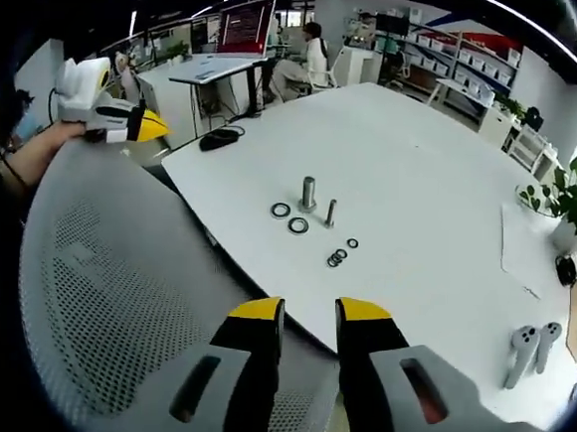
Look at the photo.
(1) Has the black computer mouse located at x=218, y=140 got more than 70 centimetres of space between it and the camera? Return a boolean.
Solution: False
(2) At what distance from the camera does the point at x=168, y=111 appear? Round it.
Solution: About 168 centimetres.
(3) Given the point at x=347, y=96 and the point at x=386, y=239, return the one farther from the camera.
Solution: The point at x=347, y=96.
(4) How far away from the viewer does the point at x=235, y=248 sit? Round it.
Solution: About 33 centimetres.
